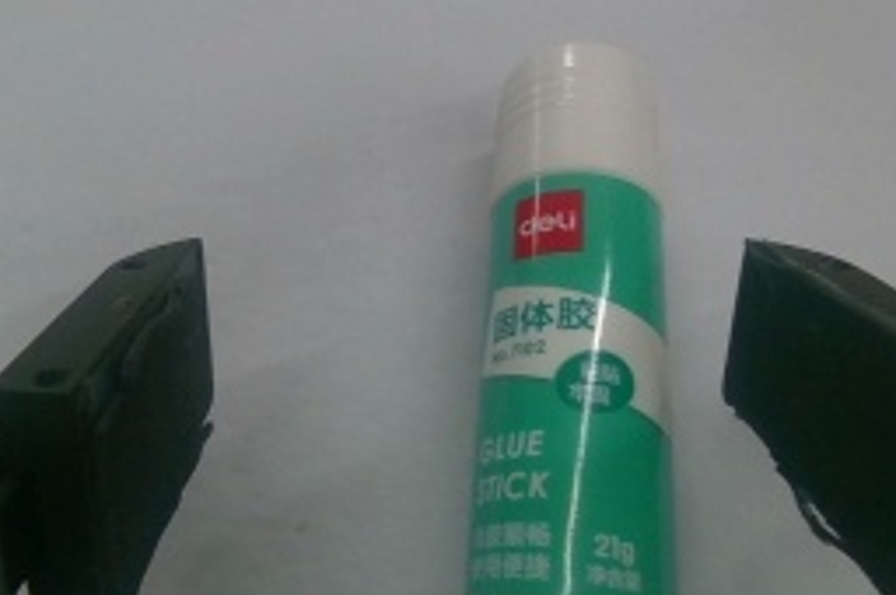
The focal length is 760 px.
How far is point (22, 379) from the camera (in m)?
0.06
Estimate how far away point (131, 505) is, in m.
0.07
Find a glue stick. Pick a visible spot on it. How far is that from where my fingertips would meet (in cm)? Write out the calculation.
Where the fingertips would meet: at (459, 290), depth ≈ 11.2 cm
Glue stick: at (568, 586), depth ≈ 8.0 cm
Ahead = object depth − fingertip depth = 8.0 − 11.2 = -3.2 cm
Right of the fingertips ≈ 0.9 cm
Down from the fingertips ≈ 3.1 cm
Straight-line distance = √(ahead² + right² + down²) = √((-3.2)² + 0.9² + 3.1²) = 4.5 cm
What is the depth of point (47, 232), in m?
0.13
